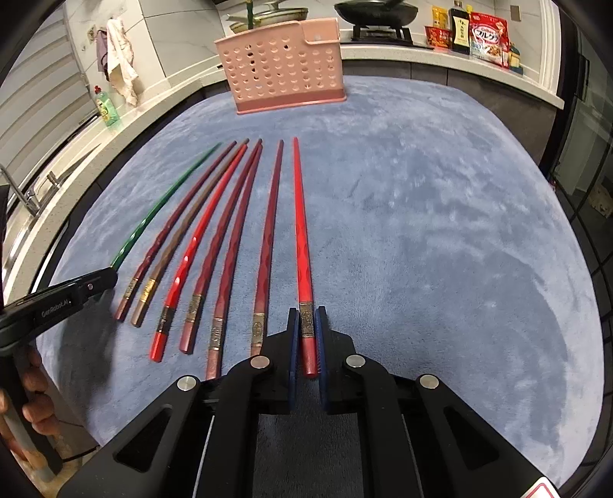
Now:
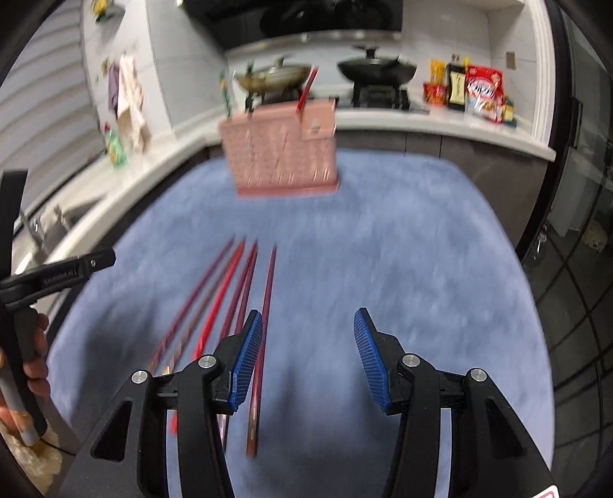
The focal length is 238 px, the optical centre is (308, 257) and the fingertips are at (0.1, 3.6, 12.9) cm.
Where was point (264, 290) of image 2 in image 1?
[271, 178]
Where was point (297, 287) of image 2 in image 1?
[309, 173]
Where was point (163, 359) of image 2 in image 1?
[148, 272]
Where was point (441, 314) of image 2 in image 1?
[478, 199]
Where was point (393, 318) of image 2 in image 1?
[426, 198]
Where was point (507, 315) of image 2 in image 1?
[543, 212]
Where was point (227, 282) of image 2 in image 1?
[227, 176]
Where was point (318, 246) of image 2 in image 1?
[330, 138]
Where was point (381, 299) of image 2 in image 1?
[409, 180]
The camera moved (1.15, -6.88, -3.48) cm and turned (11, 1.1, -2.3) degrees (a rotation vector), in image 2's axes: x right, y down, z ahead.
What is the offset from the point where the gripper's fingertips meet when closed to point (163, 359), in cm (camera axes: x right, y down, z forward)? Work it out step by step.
Match in image 1: (148, 272)
Lens distortion: too large to triangulate
Depth ≈ 19.7 cm
Right of the camera ≈ -15.0 cm
Down from the camera ≈ 10.6 cm
From the fingertips = (right, down, depth) - fingertips = (-15.0, 10.6, 19.7) - (0.1, 3.6, 12.9) = (-15.1, 7.0, 6.8) cm
Between the fingers? no
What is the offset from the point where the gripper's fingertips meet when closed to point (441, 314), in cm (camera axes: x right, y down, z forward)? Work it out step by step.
Match in image 1: (478, 199)
Lens distortion: too large to triangulate
Depth ≈ 20.4 cm
Right of the camera ≈ 13.2 cm
Down from the camera ≈ 5.6 cm
From the fingertips = (right, down, depth) - fingertips = (13.2, 5.6, 20.4) - (0.1, 3.6, 12.9) = (13.1, 2.0, 7.5) cm
Between the fingers? no
